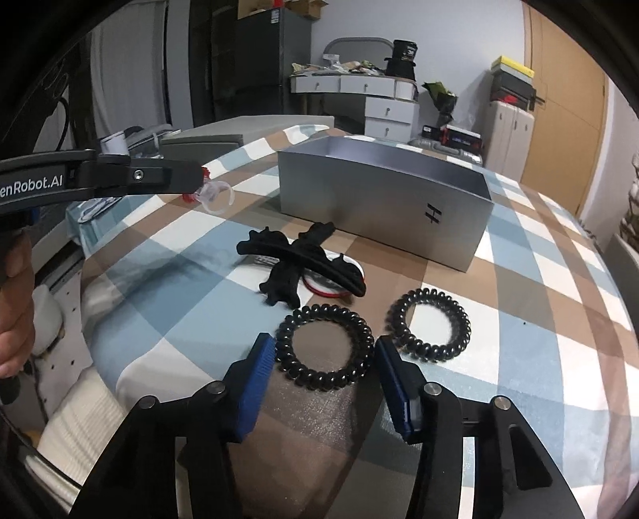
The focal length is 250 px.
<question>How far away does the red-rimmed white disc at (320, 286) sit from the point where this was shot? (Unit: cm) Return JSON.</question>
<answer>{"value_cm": 15.9}</answer>
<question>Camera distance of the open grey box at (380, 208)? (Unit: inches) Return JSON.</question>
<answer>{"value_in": 7.2}</answer>
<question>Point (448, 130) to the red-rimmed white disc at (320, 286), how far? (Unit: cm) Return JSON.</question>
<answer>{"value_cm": 145.7}</answer>
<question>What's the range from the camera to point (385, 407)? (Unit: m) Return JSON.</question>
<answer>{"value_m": 0.103}</answer>
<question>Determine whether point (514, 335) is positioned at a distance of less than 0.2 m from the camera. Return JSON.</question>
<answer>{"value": true}</answer>
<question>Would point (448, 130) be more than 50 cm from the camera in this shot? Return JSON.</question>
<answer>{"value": true}</answer>
